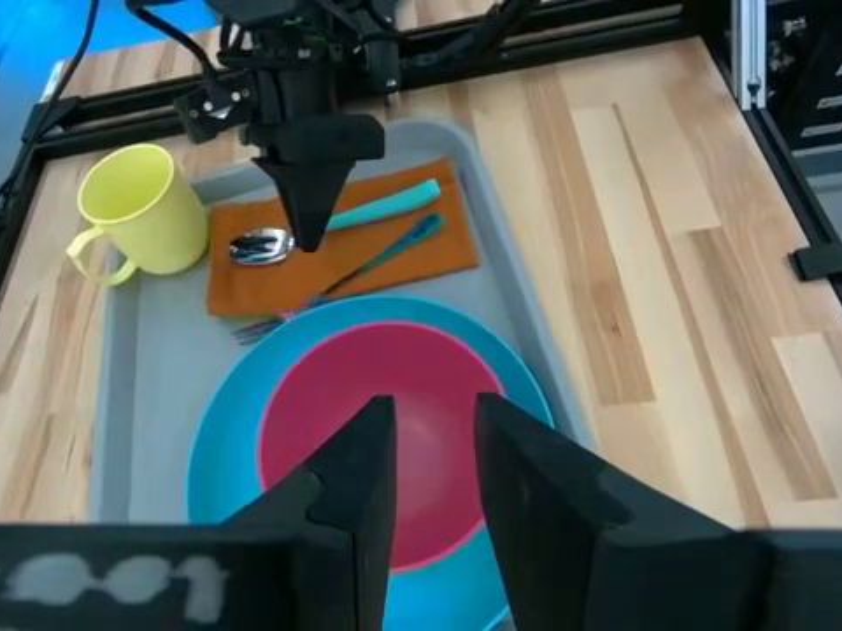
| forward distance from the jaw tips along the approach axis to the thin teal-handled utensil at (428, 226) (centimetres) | 40.0 |
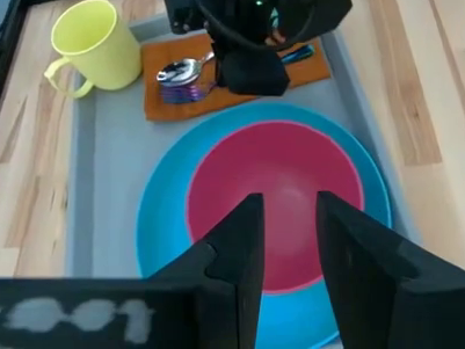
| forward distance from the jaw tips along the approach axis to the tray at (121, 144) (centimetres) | 34.8 |
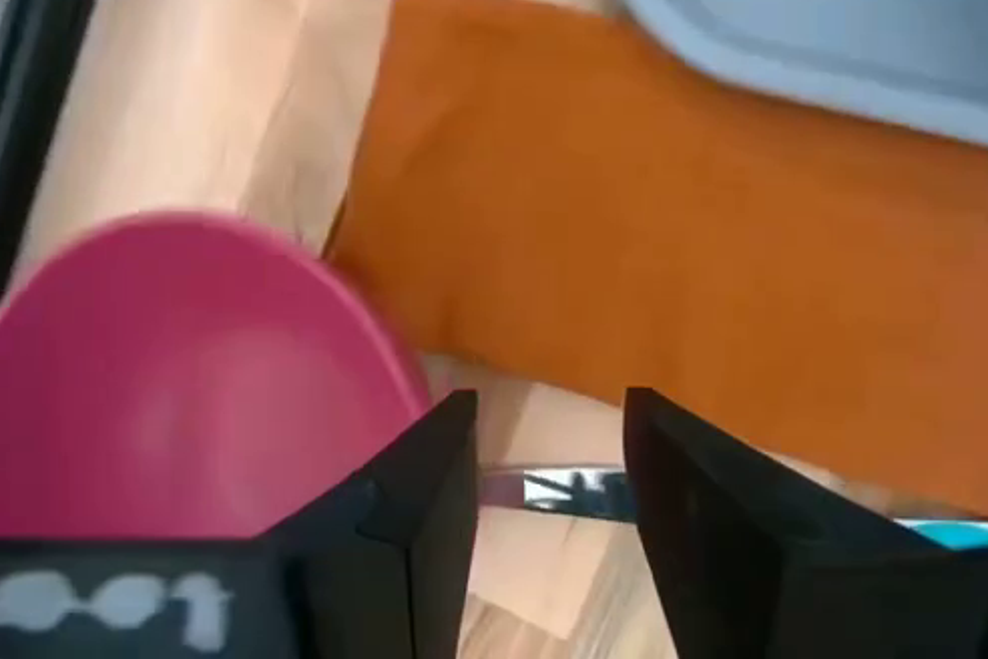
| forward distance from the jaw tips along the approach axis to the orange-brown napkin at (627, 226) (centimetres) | 11.6 |
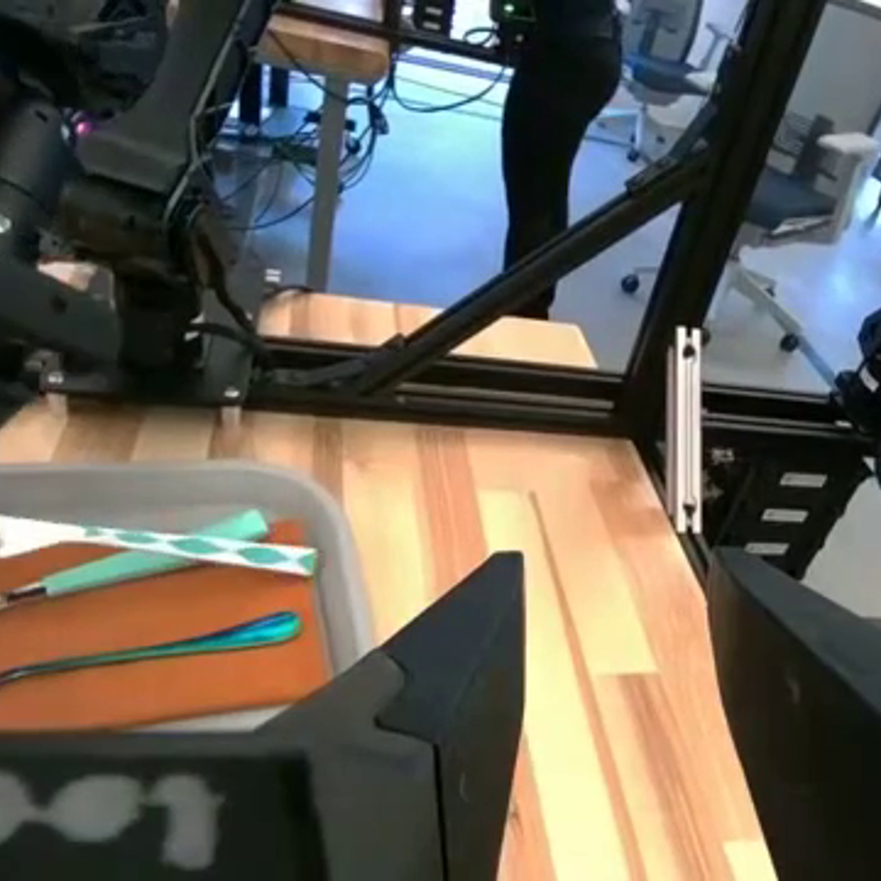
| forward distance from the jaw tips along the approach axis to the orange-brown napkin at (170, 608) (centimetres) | 25.8 |
